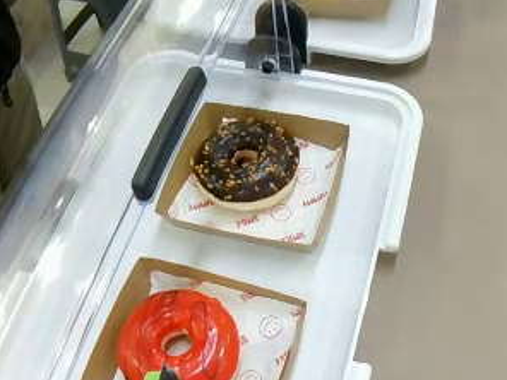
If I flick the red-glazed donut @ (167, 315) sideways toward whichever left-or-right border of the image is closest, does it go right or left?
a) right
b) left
b
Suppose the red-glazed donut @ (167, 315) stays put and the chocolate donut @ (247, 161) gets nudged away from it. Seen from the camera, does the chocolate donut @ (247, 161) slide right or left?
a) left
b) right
b
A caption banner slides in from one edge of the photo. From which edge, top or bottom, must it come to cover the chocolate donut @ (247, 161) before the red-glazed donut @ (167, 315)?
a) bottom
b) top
b
